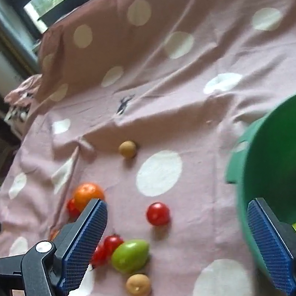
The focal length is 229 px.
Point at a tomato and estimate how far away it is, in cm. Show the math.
Location: (159, 214)
Endpoints: (146, 215), (170, 212)
Span in pixels = sqrt((170 - 146)^2 + (215 - 212)^2) = 24 px
Actual span ≈ 2.7 cm
Distance from the camera = focal length * actual span / span in pixels = 229 * 2.7 / 24 = 25.8 cm
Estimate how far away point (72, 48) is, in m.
0.59
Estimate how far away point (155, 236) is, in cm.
24.7
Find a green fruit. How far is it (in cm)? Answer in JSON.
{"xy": [129, 254], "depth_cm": 21.5}
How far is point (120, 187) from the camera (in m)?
0.32
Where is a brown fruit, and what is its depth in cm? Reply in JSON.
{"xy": [139, 286], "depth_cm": 19.4}
